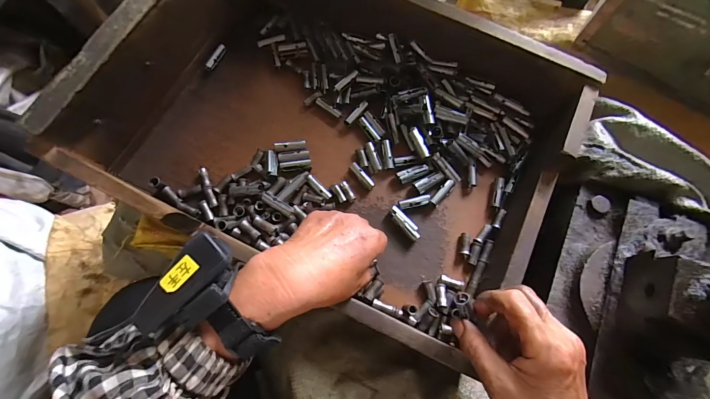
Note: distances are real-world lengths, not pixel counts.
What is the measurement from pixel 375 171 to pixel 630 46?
38.5 centimetres

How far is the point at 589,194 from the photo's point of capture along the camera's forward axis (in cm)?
35.0

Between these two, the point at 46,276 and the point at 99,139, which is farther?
the point at 46,276

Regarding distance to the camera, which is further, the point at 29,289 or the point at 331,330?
the point at 29,289

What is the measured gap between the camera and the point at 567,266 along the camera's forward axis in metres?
0.330

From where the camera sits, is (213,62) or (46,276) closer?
(213,62)

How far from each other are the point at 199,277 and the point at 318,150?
0.743 ft

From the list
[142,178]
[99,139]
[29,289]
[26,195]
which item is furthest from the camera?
[26,195]

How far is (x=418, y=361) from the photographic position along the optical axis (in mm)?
339

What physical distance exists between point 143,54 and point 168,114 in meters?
0.079

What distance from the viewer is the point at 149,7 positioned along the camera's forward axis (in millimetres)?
311

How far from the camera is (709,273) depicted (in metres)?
0.246

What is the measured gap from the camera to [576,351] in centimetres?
22.0

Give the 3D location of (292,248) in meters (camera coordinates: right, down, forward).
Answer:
(-0.050, 0.040, 0.259)

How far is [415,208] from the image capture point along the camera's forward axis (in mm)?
376

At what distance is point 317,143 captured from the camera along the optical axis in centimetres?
40.2

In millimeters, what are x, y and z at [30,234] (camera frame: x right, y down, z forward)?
(-508, 54, 503)

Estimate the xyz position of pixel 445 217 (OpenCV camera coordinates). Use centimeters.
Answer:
(10.6, 2.1, 37.6)

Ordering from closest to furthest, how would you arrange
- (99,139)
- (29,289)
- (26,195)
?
(99,139) < (29,289) < (26,195)

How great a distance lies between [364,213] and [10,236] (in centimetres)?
54.4

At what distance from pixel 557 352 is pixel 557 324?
31 millimetres

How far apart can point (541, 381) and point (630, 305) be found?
0.139 metres

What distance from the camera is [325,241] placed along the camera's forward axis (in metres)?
0.268
